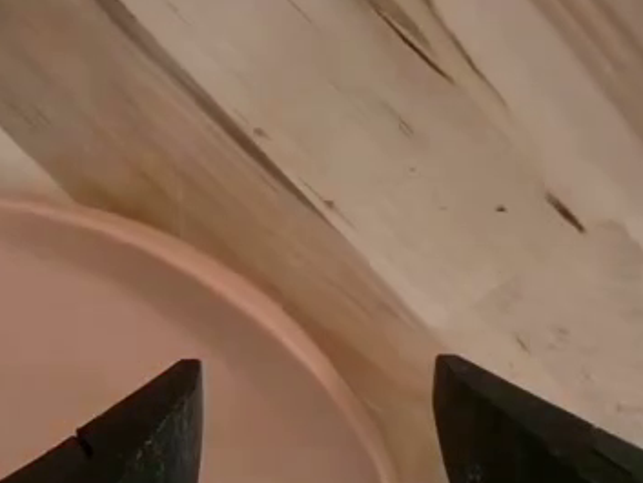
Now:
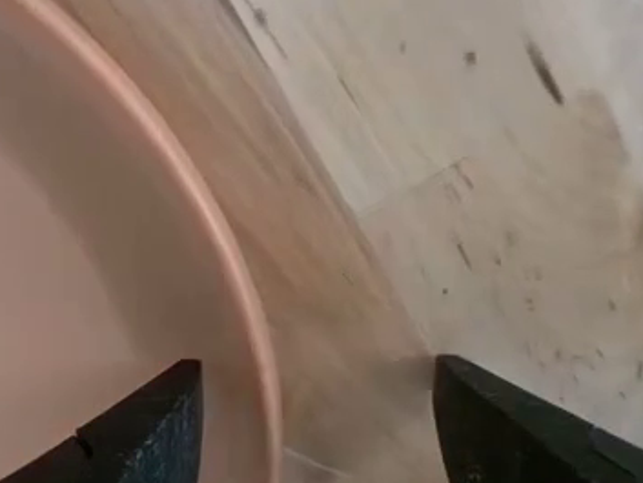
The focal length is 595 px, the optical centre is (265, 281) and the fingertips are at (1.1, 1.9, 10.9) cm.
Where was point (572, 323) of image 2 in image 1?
[626, 384]
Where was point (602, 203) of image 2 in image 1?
[634, 297]
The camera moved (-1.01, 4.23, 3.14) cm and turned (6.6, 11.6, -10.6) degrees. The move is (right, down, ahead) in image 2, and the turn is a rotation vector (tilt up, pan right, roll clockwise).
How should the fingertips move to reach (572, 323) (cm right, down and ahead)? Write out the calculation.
Match in image 1: (626, 384)
Lens distortion: small
With the camera's turn undone = (626, 384) rotated by (-6.6, -11.6, 10.6) degrees = (457, 494)
Parallax in y = 494 - 323 = 171 px
Pixels from centre = 494 - 281 = 213 px
Depth = (focal length · move down - pixels from centre · move ahead) / parallax = (595 · 4.23 - 213 · 3.14) / 171 = (2516.85 - 668.82) / 171 = 1848.03 / 171 = 10.8 cm
Right of the camera = (x - centre x) · depth / focal length = (572 - 265) · 10.8 / 595 = 5.6 cm
Down from the camera = (y - centre y) · depth / focal length = (323 - 281) · 10.8 / 595 = 0.8 cm
Offset = (right, down, depth) - fingertips = (5.6, 0.8, 10.8) - (1.1, 1.9, 10.9) = (4.5, -1.1, -0.1) cm
Would the fingertips close on that exact spot? maybe
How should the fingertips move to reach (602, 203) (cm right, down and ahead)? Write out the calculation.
Match in image 1: (634, 297)
Lens distortion: small
With the camera's turn undone = (634, 297) rotated by (-6.6, -11.6, 10.6) degrees = (474, 413)
Parallax in y = 413 - 203 = 210 px
Pixels from centre = 413 - 281 = 132 px
Depth = (focal length · move down - pixels from centre · move ahead) / parallax = (595 · 4.23 - 132 · 3.14) / 210 = (2516.85 - 414.48) / 210 = 2102.37 / 210 = 10.0 cm
Right of the camera = (x - centre x) · depth / focal length = (602 - 265) · 10.0 / 595 = 5.7 cm
Down from the camera = (y - centre y) · depth / focal length = (203 - 281) · 10.0 / 595 = -1.3 cm
Offset = (right, down, depth) - fingertips = (5.7, -1.3, 10.0) - (1.1, 1.9, 10.9) = (4.6, -3.2, -0.9) cm
Would the fingertips close on that exact spot? no
